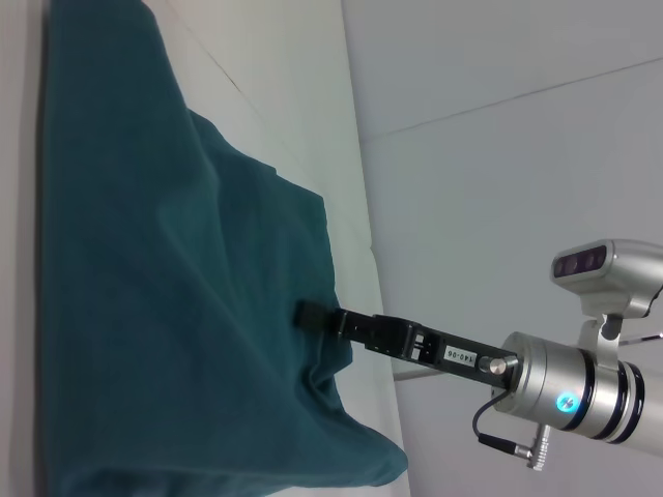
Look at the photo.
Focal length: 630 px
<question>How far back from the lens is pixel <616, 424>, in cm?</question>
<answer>Approx. 45.0 centimetres.</answer>
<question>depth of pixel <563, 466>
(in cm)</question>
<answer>Approx. 76.7 centimetres.</answer>
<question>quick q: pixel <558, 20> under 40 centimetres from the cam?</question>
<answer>No.</answer>
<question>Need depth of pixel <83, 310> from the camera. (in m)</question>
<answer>Approx. 0.271 metres.</answer>
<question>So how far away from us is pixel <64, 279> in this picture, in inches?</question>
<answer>Approx. 10.4 inches.</answer>
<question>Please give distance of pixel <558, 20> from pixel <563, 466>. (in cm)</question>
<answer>Approx. 62.5 centimetres.</answer>
